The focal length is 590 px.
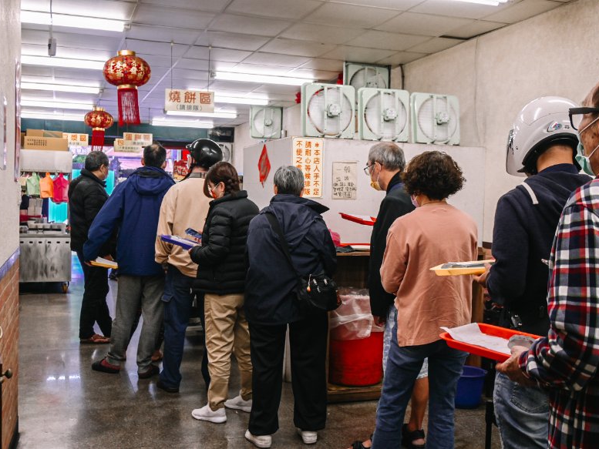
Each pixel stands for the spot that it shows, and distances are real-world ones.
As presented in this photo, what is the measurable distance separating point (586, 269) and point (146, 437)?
9.94ft

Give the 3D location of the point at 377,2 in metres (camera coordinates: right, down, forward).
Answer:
(0.78, -2.23, 5.90)

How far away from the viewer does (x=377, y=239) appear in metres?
3.29

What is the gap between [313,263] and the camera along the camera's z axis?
3410 mm

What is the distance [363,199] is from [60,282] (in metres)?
5.49

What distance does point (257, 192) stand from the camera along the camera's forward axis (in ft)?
19.9

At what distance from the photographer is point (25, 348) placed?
5.51 metres

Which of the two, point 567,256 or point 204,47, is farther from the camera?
point 204,47

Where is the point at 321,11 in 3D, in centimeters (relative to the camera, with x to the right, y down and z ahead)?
(23, -226, 626)

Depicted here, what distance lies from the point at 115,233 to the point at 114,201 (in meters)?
0.56

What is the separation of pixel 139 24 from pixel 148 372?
167 inches

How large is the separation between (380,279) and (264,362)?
33.0 inches

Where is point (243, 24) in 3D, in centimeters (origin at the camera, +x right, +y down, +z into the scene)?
(-65, -232, 682)

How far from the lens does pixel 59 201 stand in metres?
9.91

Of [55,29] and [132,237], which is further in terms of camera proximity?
[55,29]

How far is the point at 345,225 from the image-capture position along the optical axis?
17.3 feet

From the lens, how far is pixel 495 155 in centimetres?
645

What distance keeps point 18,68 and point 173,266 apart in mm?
1637

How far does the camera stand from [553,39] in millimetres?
5666

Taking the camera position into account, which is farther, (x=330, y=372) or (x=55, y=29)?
(x=55, y=29)

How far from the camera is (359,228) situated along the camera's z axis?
5.33 metres

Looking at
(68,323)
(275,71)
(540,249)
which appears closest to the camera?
(540,249)

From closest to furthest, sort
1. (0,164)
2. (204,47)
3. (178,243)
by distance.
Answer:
1. (0,164)
2. (178,243)
3. (204,47)
